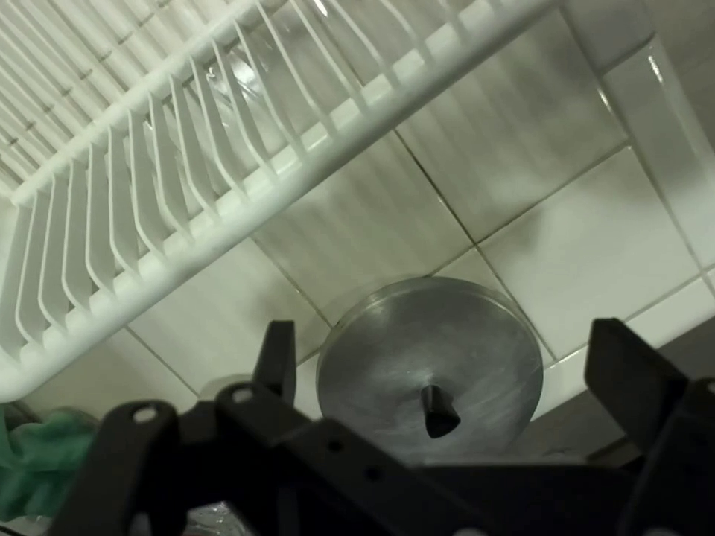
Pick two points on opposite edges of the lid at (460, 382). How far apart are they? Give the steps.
Real span: about 14.9 cm
Edge pixels: (343, 315), (529, 421)
Apparent span = sqrt((529 - 343)^2 + (421 - 315)^2) = 214 px
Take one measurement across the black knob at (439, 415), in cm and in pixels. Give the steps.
Real span: about 3.2 cm
Edge pixels: (427, 386), (447, 434)
Apparent span = sqrt((447 - 427)^2 + (434 - 386)^2) = 52 px
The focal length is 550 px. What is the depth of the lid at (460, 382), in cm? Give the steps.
Distance from the camera = focal length * real span / apparent span = 550 * 14.9 / 214 = 38.3 cm
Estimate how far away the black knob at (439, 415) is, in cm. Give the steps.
Distance from the camera = focal length * real span / apparent span = 550 * 3.2 / 52 = 33.8 cm
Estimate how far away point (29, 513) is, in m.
0.408
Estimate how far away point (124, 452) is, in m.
0.097
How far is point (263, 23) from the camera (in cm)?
29.6
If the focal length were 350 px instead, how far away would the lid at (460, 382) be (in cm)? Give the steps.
Distance from the camera = focal length * real span / apparent span = 350 * 14.9 / 214 = 24.4 cm
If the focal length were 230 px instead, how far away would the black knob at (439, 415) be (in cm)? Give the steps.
Distance from the camera = focal length * real span / apparent span = 230 * 3.2 / 52 = 14.2 cm
